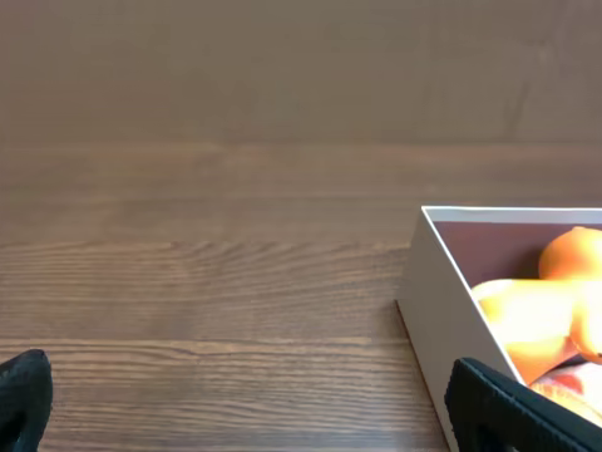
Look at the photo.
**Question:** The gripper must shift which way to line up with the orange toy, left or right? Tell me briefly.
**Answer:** Right!

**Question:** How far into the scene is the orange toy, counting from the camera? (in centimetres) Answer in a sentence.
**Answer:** I'd estimate 22.1 centimeters.

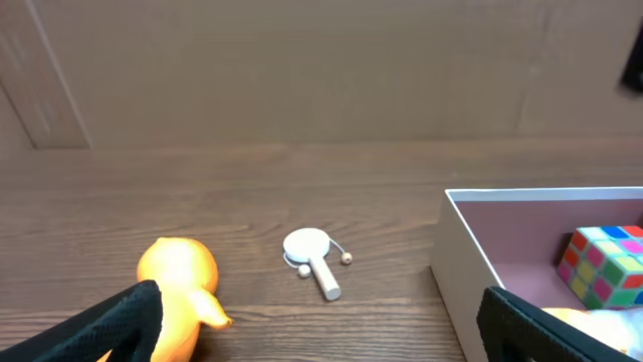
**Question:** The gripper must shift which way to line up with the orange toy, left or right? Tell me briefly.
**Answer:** Left!

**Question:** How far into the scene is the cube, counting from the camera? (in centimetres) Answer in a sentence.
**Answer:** I'd estimate 26.9 centimeters.

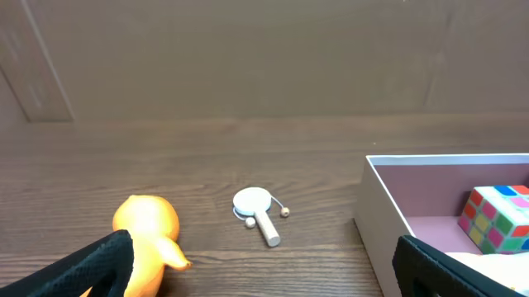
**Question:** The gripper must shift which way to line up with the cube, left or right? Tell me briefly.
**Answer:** Right!

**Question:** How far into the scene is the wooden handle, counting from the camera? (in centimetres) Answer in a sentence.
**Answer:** I'd estimate 30.4 centimeters.

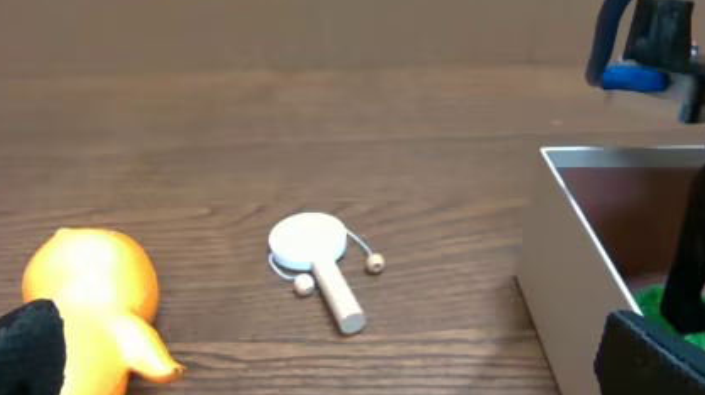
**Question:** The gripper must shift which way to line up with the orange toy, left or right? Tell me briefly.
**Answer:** Left!

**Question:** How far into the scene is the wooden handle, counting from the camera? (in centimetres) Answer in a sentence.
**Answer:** I'd estimate 31.0 centimeters.

